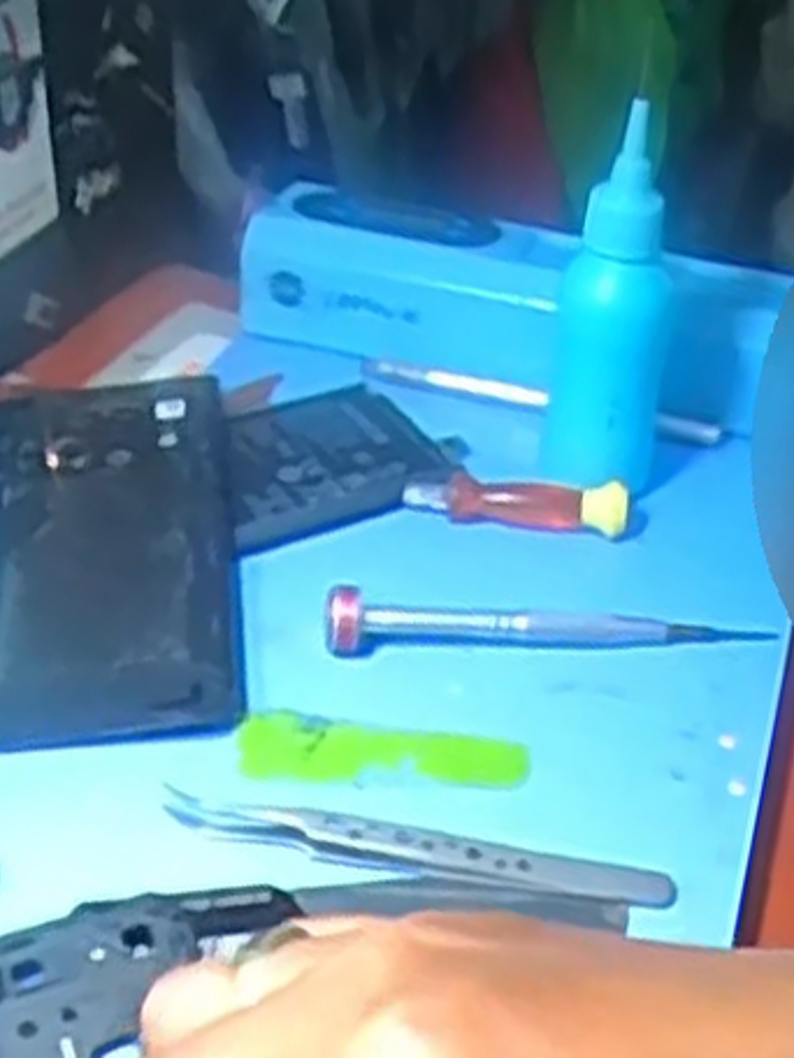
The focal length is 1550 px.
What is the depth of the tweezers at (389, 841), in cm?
35.2
